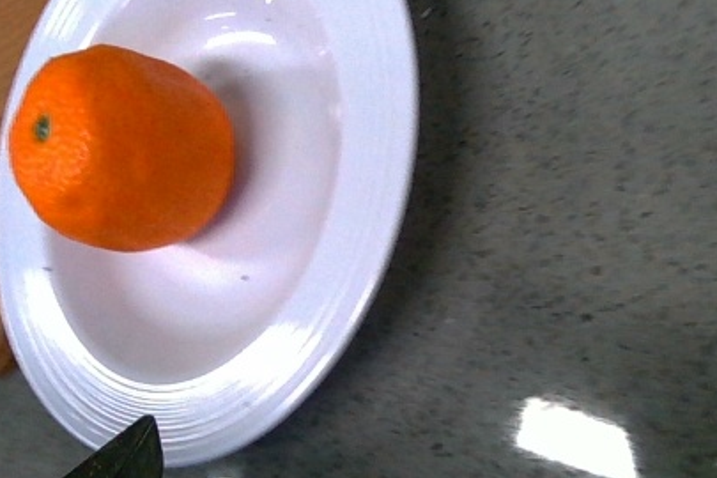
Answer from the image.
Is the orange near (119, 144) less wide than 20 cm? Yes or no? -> yes
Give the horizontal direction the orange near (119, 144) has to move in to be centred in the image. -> right
